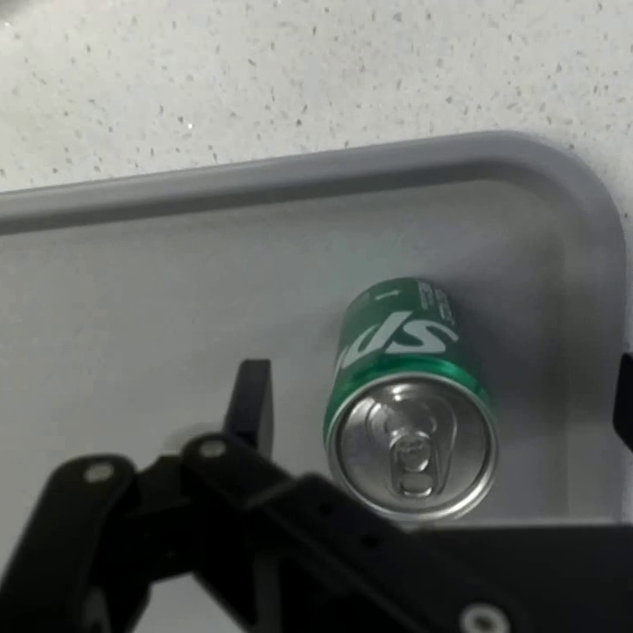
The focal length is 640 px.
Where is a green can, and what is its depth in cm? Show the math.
Location: (410, 436)
Edge pixels: (326, 419), (482, 385)
Apparent size = sqrt((482 - 326)^2 + (419 - 385)^2) = 160 px
Actual size: about 4.9 cm
Distance = focal length * actual size / apparent size = 640 * 4.9 / 160 = 19.6 cm
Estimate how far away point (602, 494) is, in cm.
30.8
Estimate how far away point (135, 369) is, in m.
0.31
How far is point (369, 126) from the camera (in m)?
0.27
